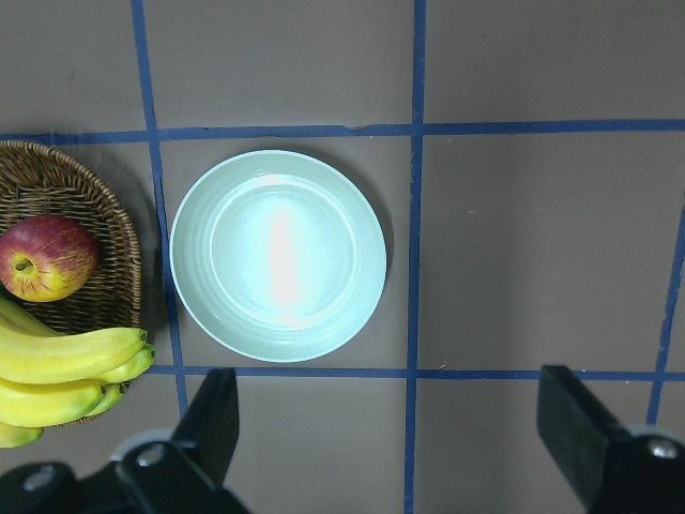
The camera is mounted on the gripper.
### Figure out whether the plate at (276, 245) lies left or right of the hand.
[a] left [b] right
[a] left

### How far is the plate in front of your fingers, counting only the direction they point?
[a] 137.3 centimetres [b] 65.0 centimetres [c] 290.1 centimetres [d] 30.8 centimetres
[d] 30.8 centimetres

